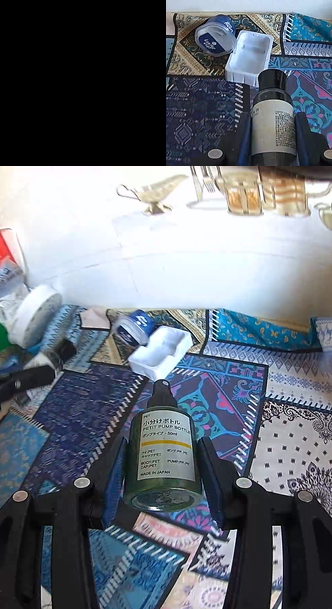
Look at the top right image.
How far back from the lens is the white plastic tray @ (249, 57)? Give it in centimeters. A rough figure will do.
35 centimeters.
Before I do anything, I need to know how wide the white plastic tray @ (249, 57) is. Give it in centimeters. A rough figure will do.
7 centimeters.
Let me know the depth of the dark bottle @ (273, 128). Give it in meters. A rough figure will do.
0.10 meters.
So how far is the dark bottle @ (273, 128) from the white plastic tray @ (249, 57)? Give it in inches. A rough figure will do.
10 inches.
